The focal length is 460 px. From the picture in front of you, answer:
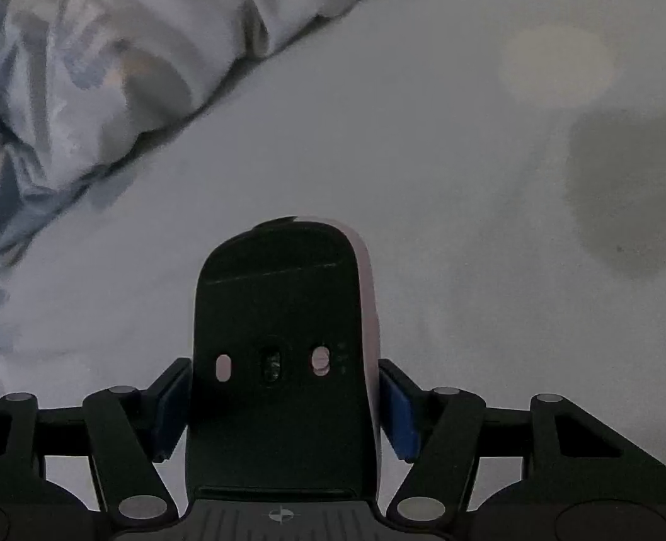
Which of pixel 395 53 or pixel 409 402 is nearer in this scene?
pixel 409 402

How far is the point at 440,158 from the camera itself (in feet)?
1.072

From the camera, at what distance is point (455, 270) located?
291mm

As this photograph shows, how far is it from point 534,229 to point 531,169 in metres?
0.045

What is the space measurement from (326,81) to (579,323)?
0.968ft

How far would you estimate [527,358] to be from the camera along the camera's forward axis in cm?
25.2

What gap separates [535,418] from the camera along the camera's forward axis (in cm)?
8.1

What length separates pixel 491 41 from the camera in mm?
352

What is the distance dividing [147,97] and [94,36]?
8.8 centimetres

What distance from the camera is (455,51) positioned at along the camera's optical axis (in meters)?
0.362

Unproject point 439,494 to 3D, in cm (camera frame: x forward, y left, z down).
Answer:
(6.3, -1.6, 3.3)

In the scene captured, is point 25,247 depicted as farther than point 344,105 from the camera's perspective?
Yes

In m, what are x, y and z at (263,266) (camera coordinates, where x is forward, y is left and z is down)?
(0.115, 0.017, -0.001)

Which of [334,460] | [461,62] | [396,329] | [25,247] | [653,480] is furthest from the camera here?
[25,247]

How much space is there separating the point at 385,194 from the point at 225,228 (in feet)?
0.444

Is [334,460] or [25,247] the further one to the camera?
[25,247]

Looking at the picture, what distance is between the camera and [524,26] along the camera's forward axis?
34.4 cm

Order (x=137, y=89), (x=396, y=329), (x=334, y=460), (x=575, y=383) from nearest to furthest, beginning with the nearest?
(x=334, y=460) < (x=575, y=383) < (x=396, y=329) < (x=137, y=89)

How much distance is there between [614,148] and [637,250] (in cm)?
7.7

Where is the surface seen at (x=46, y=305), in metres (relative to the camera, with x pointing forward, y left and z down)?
(0.441, 0.306, 0.040)

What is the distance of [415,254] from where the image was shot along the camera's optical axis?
0.306 meters

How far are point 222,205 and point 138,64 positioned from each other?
164 millimetres

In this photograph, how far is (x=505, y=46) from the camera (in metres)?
0.344
